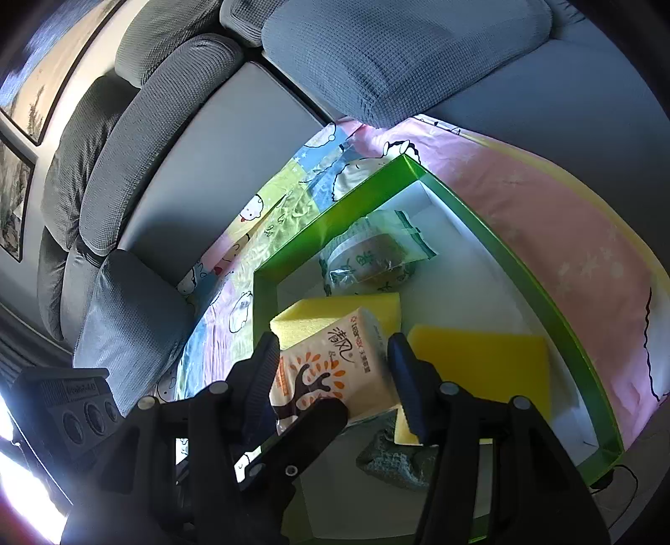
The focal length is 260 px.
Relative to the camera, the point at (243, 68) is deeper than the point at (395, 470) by 30 cm.
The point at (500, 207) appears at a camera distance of 20 cm.
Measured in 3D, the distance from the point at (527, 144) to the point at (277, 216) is 45 cm.
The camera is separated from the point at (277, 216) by 50 cm.
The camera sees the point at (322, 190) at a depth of 42 cm.
